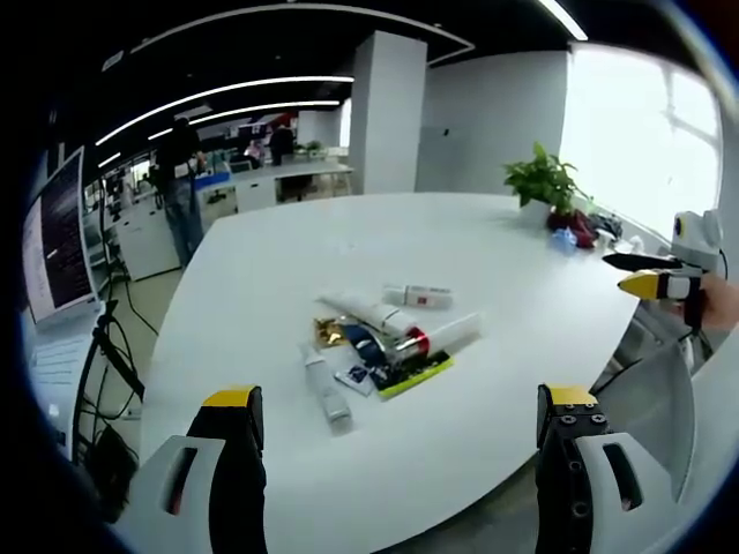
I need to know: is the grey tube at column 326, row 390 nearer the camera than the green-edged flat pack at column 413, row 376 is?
Yes.
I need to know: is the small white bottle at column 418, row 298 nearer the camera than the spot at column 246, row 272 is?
Yes.
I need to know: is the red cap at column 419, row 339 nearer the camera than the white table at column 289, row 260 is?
Yes.
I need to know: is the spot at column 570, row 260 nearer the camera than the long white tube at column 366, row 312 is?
No.
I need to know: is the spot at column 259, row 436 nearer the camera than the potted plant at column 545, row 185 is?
Yes.
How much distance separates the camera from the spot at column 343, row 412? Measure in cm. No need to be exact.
About 23 cm.
